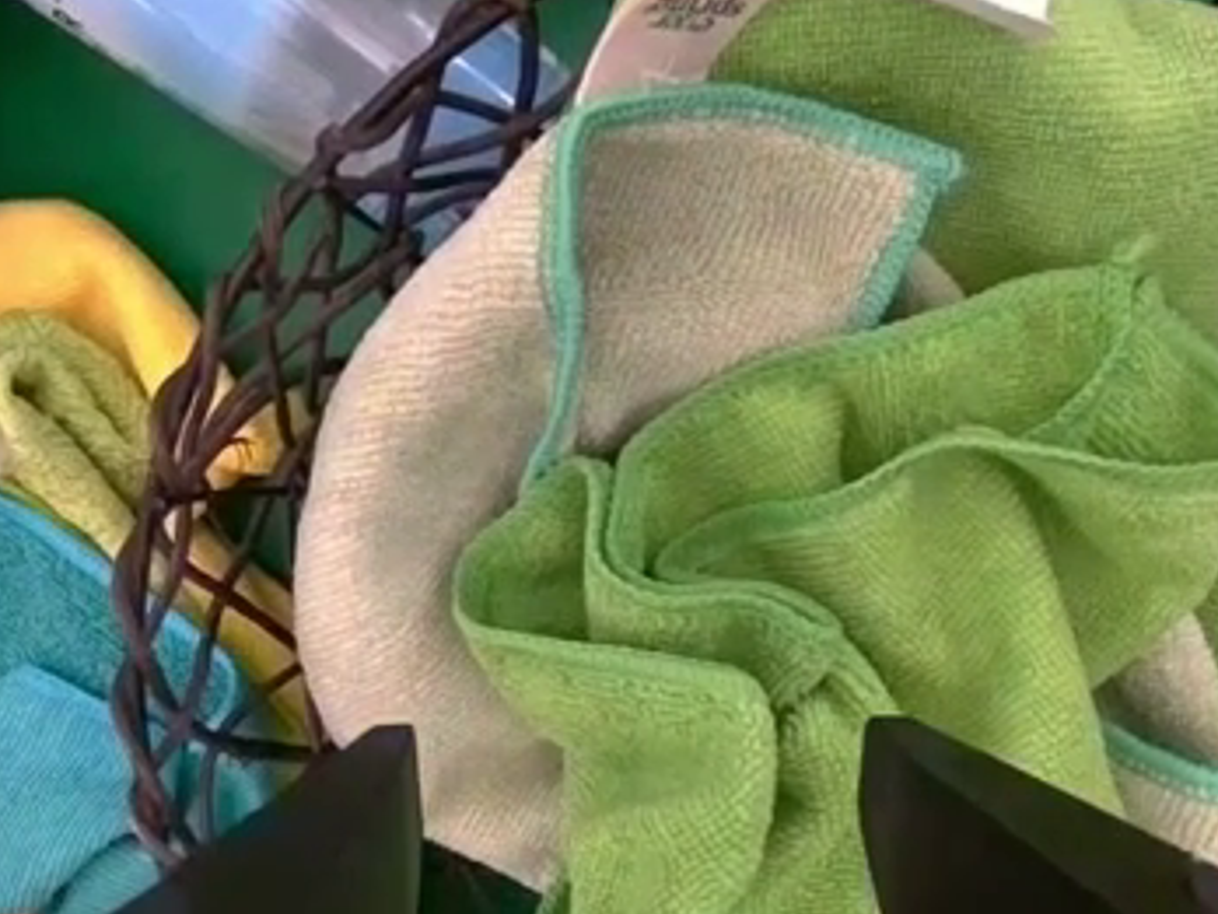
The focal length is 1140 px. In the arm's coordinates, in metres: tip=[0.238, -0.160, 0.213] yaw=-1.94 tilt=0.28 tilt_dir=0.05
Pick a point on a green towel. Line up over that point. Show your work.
Green towel: at (1107, 124)
Spot straight below the gripper: (649, 637)
Offset right in the image ≈ 0.077 m
Offset up in the image ≈ 0.090 m
Image right, in the arm's axes = (cos(yaw), sin(yaw)) = (cos(-1.94), sin(-1.94)) = (-0.361, -0.933)
Image up, in the arm's axes = (-sin(yaw), cos(yaw)) = (0.933, -0.361)
Move = offset right × image right + offset up × image up = 0.077 × (-0.361, -0.933) + 0.090 × (0.933, -0.361) = (0.056, -0.104) m
Goal = tip + move = (0.238, -0.160) + (0.056, -0.104) = (0.294, -0.264) m
Length of the move = √(0.056² + (-0.104)²) = 0.118 m
Lined up before the move (within 0.02 m)? 0.118 ≥ 0.02, so no
